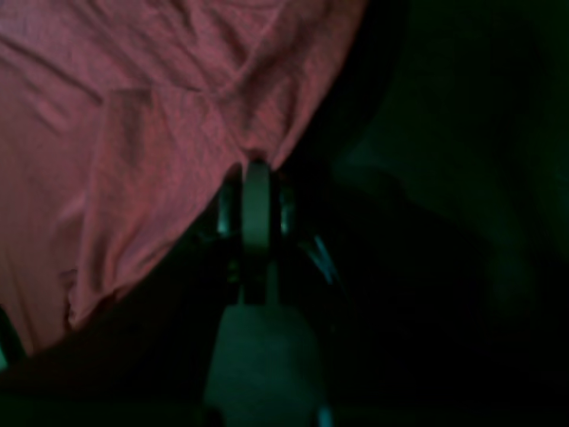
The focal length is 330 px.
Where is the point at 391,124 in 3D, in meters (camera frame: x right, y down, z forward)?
(0.030, -0.025, 0.094)

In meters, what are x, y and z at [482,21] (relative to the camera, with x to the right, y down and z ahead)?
(0.045, -0.044, 0.077)

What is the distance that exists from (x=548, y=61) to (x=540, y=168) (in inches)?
0.90

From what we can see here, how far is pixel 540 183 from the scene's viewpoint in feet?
0.258

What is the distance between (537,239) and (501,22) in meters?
0.051

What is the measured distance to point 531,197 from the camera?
0.080 m

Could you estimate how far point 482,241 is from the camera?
8.9 cm

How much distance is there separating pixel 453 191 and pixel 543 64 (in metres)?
0.033

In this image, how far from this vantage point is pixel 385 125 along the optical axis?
0.312 feet

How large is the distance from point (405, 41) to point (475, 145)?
0.033m

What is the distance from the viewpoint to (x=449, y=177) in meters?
0.090

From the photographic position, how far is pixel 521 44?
0.243 ft

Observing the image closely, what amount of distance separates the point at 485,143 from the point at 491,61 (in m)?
0.019

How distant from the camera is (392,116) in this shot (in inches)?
3.70

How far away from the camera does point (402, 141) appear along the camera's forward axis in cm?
9.4

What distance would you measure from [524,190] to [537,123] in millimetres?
16

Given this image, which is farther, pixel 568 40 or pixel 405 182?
pixel 405 182

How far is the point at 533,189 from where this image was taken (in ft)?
0.262

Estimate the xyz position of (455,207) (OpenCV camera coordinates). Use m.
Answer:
(0.046, -0.002, 0.091)
